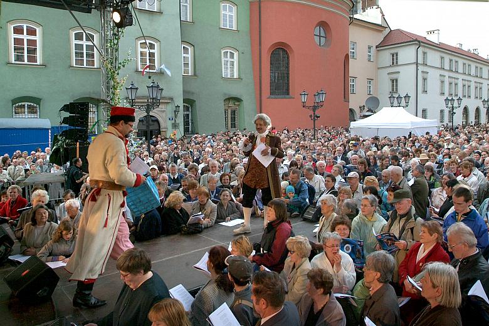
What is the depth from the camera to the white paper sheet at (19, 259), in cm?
519.3
